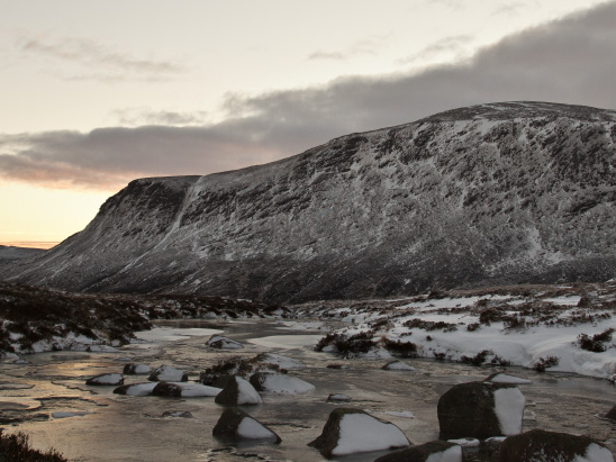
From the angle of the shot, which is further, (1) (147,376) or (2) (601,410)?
(1) (147,376)

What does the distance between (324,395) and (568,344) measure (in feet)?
43.6

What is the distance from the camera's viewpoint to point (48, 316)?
135 ft

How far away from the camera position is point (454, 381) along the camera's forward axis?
2539 cm

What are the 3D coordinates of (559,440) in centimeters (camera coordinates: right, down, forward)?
(449, 373, 1251)

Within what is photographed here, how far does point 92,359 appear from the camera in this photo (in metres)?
31.9

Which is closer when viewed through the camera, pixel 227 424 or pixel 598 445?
pixel 598 445

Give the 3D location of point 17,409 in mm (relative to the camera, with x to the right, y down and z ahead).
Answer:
(-7622, 4688, 18274)

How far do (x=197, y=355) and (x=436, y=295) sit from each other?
43.4 m

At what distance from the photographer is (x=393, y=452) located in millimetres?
13655

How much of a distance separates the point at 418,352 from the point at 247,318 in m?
41.7

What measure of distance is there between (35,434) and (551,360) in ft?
68.8

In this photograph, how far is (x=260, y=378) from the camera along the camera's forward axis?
2324 centimetres

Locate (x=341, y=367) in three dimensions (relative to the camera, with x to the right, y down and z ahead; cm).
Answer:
(144, 593, 3039)

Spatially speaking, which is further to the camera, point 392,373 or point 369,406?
point 392,373

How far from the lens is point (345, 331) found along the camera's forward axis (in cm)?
4299

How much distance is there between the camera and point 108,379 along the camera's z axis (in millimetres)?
23860

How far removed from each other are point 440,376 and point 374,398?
6328 mm

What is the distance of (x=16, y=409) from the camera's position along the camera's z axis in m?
18.3

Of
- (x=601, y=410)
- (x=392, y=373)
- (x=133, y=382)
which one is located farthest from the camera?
(x=392, y=373)

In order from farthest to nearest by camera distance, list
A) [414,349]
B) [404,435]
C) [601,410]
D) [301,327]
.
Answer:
[301,327] > [414,349] > [601,410] > [404,435]

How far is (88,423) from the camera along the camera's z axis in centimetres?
1670

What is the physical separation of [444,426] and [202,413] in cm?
637
